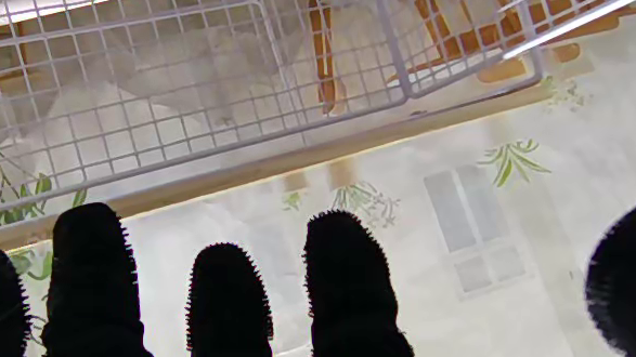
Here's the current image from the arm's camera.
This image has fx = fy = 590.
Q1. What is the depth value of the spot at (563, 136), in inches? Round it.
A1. Close to 30 in.

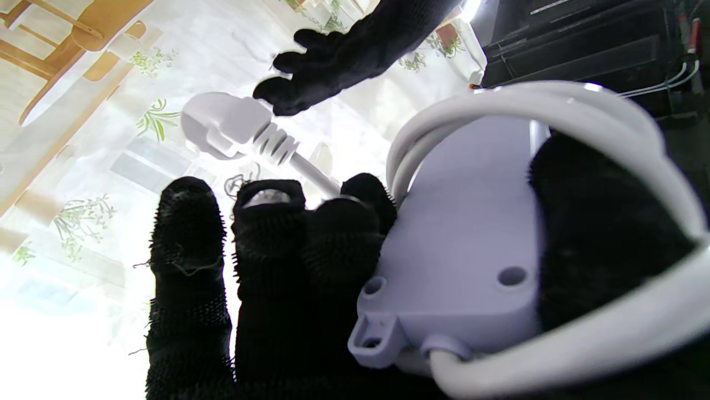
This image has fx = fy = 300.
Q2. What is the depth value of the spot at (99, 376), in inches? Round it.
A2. Close to 17 in.

